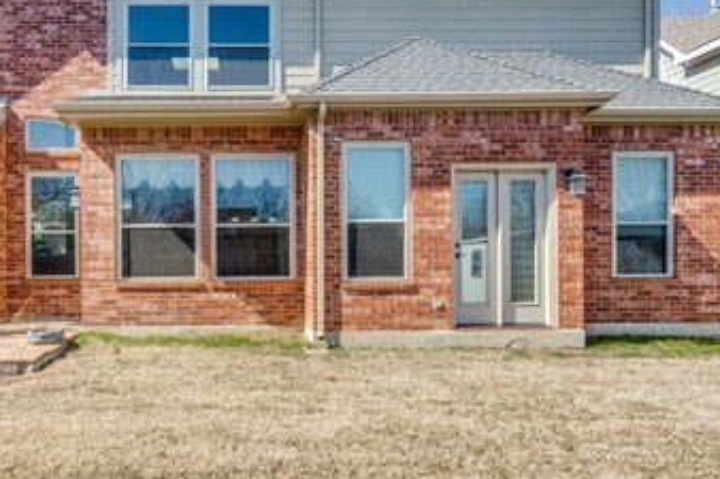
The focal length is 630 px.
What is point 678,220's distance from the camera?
1044 cm

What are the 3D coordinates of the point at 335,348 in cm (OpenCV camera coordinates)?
(-38, 144, 845)

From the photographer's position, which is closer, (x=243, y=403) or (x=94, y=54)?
(x=243, y=403)

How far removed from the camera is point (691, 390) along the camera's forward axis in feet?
23.2

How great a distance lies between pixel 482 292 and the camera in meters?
9.29

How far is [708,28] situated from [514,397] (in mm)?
13619

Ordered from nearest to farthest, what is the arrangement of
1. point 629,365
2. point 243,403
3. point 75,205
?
point 243,403 → point 629,365 → point 75,205

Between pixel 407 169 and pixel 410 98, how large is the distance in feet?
3.00

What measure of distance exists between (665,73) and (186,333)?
14.6 metres

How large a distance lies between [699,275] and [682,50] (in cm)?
841

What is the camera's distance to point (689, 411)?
622 centimetres

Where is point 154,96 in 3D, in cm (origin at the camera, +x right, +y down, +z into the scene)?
(-351, -242, 1029)

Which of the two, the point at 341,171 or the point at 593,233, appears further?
the point at 593,233

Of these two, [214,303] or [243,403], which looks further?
[214,303]

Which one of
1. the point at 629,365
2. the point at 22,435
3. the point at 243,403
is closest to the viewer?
the point at 22,435

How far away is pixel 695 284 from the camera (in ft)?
34.3

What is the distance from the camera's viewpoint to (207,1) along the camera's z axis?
35.4 feet

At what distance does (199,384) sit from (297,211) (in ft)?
12.2

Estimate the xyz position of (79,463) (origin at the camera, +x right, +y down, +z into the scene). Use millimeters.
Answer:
(-1890, 1513, 3941)

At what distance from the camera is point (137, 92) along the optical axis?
34.2ft

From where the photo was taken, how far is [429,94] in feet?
27.9

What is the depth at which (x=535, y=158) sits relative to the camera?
9124mm

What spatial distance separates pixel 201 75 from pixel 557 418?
7911mm
